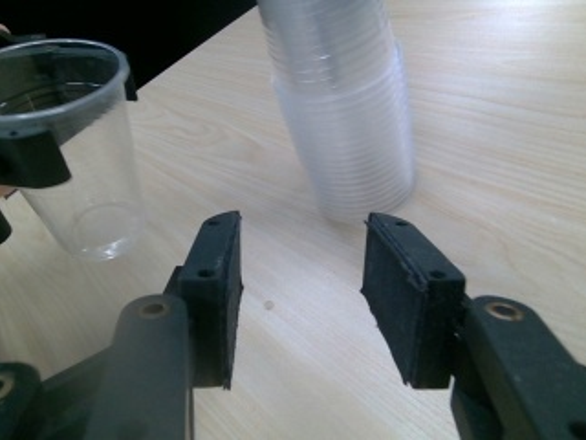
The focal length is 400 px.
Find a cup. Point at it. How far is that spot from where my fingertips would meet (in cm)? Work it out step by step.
Where the fingertips would meet: at (300, 242), depth ≈ 11.2 cm
Cup: at (46, 83), depth ≈ 19.3 cm
Ahead = object depth - fingertip depth = 19.3 - 11.2 = 8.1 cm
Right of the fingertips ≈ -11.7 cm
Down from the fingertips ≈ -7.3 cm
Straight-line distance = sqrt(ahead^2 + right^2 + down^2) = sqrt(8.1^2 + (-11.7)^2 + (-7.3)^2) = 16.0 cm
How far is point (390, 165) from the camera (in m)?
0.23
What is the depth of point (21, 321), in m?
0.30
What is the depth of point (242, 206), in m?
0.30
